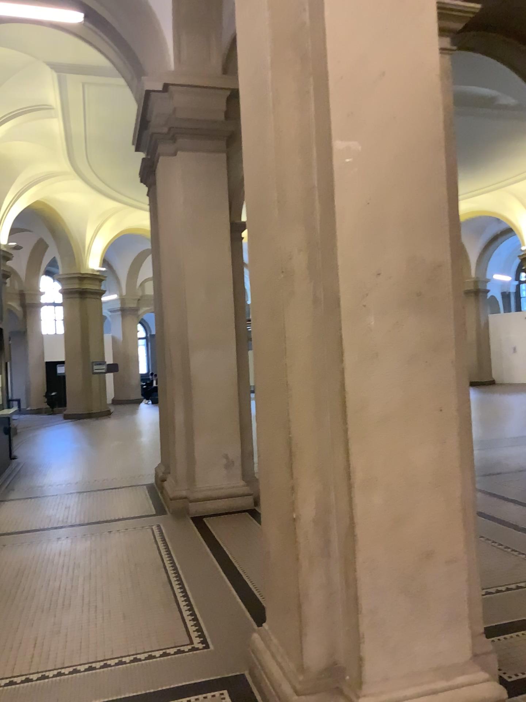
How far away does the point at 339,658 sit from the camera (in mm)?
2389

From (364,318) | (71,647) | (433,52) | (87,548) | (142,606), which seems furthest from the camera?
(87,548)

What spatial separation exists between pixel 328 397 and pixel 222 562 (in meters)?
2.73

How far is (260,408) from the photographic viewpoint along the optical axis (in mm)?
2789

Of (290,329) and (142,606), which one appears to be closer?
(290,329)

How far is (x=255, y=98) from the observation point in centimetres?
257

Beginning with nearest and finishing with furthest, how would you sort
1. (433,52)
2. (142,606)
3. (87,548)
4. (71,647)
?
(433,52)
(71,647)
(142,606)
(87,548)

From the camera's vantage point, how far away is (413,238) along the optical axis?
8.12 feet

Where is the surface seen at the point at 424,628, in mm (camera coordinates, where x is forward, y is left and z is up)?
(2424, -680, -1188)

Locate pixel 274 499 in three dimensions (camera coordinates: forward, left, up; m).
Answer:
(2.74, -0.06, -0.73)

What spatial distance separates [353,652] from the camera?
7.68ft

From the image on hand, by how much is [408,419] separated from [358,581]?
27.0 inches

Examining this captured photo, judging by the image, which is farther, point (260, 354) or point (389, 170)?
point (260, 354)

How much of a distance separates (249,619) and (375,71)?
3.22 m

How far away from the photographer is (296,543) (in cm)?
254

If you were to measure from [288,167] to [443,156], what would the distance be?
71 centimetres

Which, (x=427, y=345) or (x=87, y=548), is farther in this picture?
(x=87, y=548)

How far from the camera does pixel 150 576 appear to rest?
4375mm

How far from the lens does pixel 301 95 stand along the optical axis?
99.6 inches

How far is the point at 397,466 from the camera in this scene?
2.42m

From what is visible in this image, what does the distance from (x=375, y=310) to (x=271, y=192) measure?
695mm

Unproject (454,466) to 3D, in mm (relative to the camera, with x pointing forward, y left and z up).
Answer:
(2498, -830, -528)

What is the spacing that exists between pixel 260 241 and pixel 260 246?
2 cm
